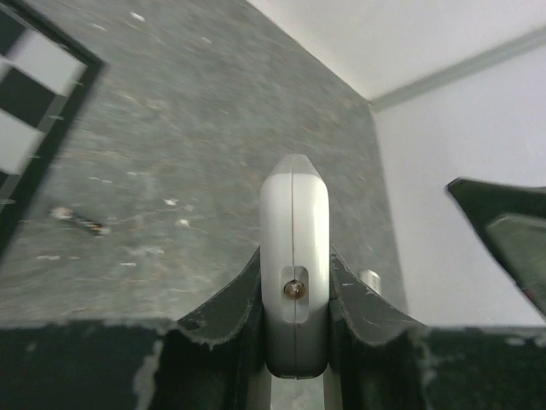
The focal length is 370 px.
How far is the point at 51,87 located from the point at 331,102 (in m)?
0.54

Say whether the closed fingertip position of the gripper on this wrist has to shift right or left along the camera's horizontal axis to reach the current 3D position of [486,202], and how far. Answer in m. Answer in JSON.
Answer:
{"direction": "right", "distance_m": 0.145}

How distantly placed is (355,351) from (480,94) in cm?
90.2

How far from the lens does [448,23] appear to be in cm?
69.3

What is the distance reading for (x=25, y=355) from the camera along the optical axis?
0.04 m

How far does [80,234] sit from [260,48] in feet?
1.32

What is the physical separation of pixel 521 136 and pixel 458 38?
0.24 meters

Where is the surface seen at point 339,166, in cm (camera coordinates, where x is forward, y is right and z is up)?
(68.9, 12.6, 7.2)

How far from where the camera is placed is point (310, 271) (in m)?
0.09

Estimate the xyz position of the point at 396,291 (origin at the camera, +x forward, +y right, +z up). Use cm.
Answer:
(75.9, 26.1, -18.3)

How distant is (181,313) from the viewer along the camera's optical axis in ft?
1.16

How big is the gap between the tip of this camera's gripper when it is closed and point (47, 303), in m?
0.22

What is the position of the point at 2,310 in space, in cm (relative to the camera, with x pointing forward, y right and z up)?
(25.4, -17.7, -6.9)

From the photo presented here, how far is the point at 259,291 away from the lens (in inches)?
3.93

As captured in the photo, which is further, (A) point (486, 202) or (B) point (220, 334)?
(A) point (486, 202)

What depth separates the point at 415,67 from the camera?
2.695 ft

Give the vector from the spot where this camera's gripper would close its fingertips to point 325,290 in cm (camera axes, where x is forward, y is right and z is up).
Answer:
(-6.0, 0.3, -0.2)

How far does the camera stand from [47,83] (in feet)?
0.90

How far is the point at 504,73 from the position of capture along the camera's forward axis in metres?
0.77

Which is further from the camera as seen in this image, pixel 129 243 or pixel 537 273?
pixel 129 243

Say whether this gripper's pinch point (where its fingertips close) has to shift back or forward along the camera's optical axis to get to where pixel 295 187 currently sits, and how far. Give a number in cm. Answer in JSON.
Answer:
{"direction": "back", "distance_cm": 6.3}

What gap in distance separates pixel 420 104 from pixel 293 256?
2.978 feet

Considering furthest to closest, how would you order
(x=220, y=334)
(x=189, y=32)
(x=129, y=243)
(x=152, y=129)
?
(x=189, y=32) > (x=152, y=129) > (x=129, y=243) > (x=220, y=334)

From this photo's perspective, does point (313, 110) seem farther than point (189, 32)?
Yes

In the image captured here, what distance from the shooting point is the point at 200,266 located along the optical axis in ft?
1.26

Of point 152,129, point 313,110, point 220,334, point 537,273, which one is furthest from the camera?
point 313,110

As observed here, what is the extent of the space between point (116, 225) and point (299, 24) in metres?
0.52
